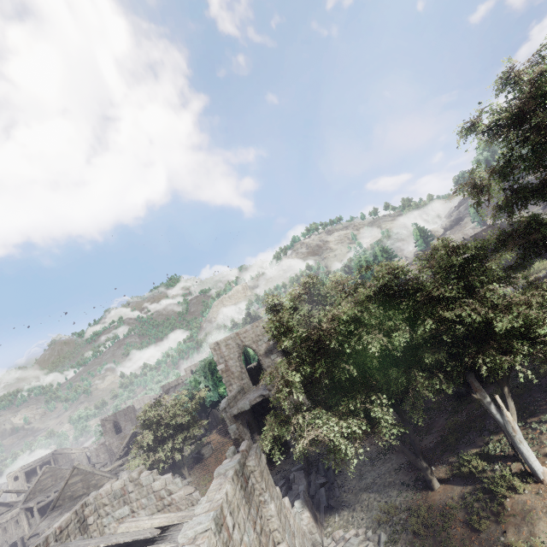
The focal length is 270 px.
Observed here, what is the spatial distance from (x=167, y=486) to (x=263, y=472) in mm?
7483

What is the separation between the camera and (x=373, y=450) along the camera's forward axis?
17016 mm

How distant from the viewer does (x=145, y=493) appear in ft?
45.2

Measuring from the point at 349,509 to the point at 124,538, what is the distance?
10237 mm

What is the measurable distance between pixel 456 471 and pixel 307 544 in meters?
7.03

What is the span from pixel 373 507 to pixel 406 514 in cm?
202

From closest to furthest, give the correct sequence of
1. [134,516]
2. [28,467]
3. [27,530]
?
1. [134,516]
2. [27,530]
3. [28,467]

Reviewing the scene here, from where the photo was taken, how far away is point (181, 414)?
24.3m

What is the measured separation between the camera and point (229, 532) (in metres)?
6.64

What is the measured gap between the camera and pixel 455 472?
11.6 metres

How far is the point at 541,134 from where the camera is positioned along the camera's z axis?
1165cm

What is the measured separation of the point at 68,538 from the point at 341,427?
44.1ft

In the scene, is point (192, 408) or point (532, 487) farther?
point (192, 408)

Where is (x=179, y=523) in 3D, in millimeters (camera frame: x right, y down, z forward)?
(-3531, 9348, 10227)

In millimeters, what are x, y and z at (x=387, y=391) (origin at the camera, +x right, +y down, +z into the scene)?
(4218, 4375, 10109)

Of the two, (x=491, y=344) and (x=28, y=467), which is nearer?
(x=491, y=344)

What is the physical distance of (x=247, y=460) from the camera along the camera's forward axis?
945cm

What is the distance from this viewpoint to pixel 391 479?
1396cm

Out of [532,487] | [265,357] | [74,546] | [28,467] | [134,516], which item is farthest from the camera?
[28,467]

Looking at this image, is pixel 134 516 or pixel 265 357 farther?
pixel 265 357

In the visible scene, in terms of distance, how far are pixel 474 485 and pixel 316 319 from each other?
8598 millimetres

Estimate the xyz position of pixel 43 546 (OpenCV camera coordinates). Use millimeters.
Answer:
(-9488, 11248, 11266)

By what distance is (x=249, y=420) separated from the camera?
21.7 m
